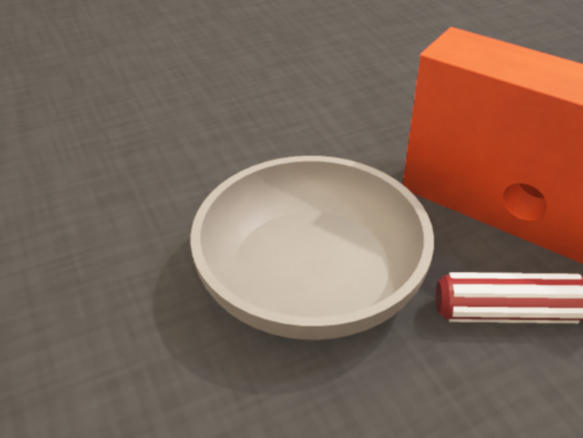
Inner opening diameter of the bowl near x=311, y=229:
11.1 cm
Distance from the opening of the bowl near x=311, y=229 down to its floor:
2.5 cm
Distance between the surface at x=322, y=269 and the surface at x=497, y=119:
11.6 cm
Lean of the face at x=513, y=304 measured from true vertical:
36°
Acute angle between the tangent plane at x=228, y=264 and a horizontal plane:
35°
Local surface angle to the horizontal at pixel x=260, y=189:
65°
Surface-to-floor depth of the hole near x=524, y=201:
2.2 cm
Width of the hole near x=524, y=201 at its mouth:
2.3 cm
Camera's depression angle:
43°
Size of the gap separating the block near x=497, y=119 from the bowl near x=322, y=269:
2.7 cm
